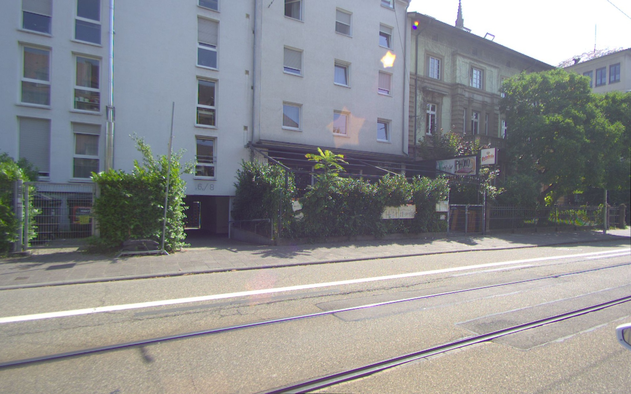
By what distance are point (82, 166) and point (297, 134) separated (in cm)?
980

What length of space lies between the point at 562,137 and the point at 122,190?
2023 centimetres

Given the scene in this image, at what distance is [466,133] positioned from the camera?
24088 millimetres

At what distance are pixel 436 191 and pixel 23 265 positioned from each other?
529 inches

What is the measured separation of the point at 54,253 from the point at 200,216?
15920 millimetres

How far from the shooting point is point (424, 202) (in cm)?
1383

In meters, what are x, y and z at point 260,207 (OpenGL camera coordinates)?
(-2.18, -0.31, -12.22)

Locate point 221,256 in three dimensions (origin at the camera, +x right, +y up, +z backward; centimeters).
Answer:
(-261, -148, -876)

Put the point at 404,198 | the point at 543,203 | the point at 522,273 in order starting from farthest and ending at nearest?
the point at 543,203 > the point at 404,198 > the point at 522,273

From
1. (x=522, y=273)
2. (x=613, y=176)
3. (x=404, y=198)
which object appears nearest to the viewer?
(x=522, y=273)

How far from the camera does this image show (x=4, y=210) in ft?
25.1

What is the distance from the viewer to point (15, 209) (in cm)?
779

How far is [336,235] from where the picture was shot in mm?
12094

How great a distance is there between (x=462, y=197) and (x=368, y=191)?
837 cm

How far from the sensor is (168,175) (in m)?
9.40

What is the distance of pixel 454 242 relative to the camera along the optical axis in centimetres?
1266

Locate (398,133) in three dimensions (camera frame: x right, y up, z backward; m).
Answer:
(5.25, 4.11, -21.06)

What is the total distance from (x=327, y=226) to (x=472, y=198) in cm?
966

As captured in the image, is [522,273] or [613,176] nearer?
[522,273]

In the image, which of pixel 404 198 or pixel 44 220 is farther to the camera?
pixel 404 198

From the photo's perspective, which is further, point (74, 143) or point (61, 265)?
point (74, 143)

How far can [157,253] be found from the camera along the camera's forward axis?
8672 mm

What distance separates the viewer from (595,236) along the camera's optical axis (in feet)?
54.1
